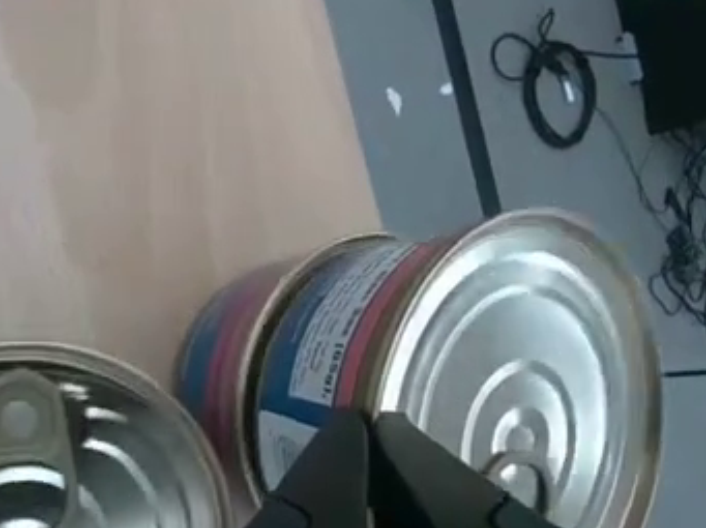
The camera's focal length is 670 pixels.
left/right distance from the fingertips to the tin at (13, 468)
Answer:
61 millimeters to the left
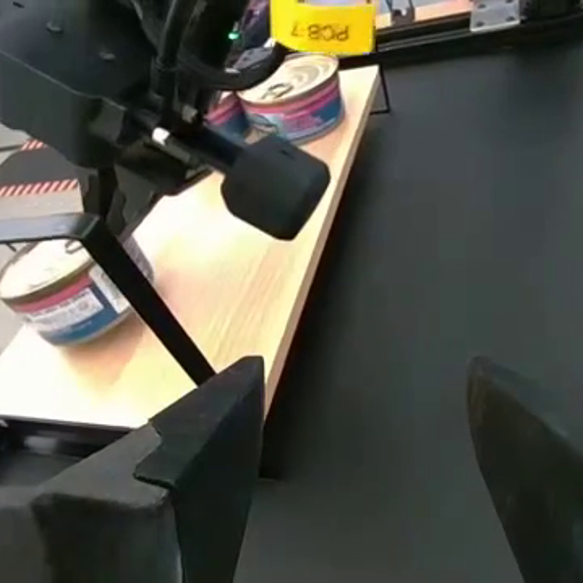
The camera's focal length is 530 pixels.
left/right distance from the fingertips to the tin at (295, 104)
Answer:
27 millimeters to the left
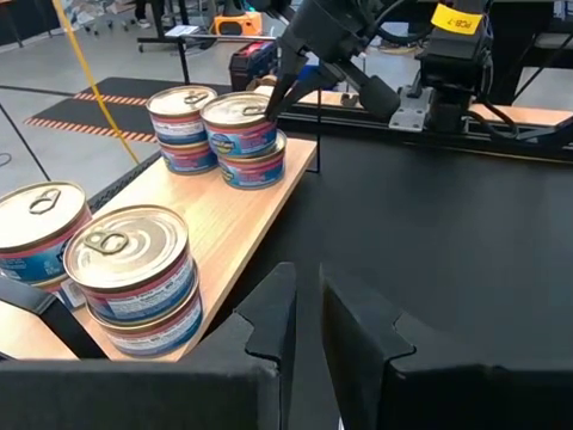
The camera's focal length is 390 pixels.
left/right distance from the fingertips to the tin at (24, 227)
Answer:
203 millimeters to the left
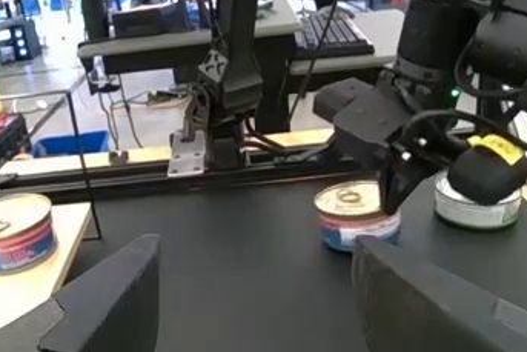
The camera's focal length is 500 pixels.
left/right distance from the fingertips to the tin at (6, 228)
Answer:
201 millimeters to the left
